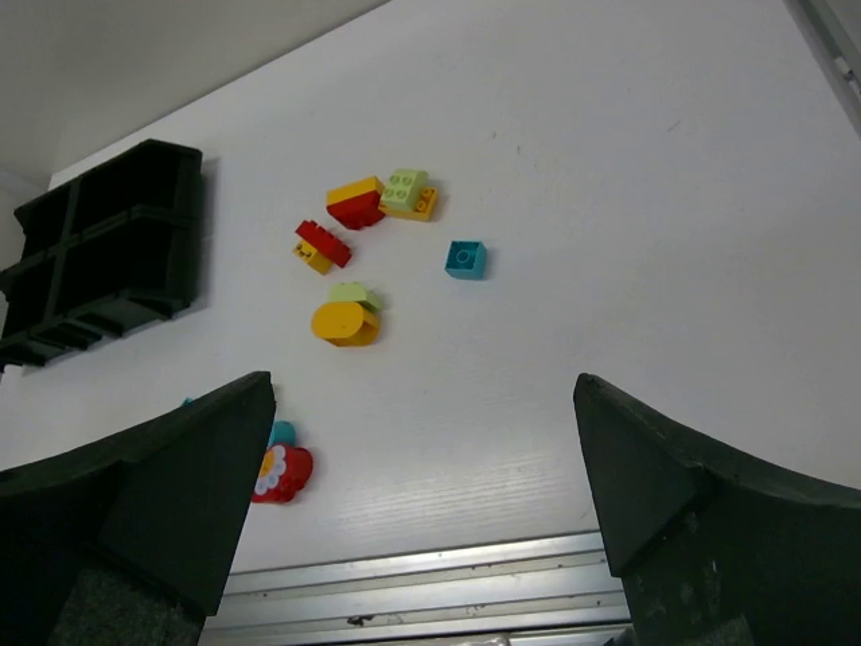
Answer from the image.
measured fingertip distance to the small teal-blue lego located at <467, 255> - 37.1 centimetres.
measured fingertip distance to the lime-green brick located at <405, 185> - 42.4 centimetres.
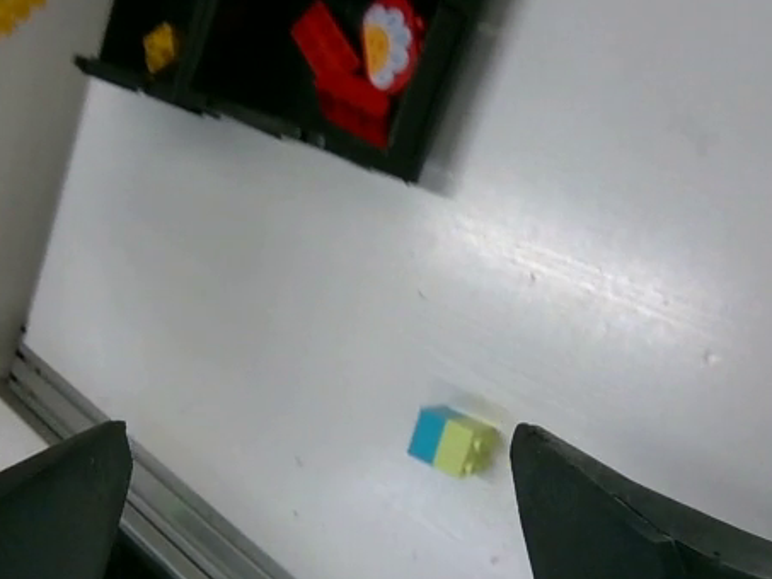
measured fingertip distance to the red lego located at <319, 38> - 40.6 centimetres.
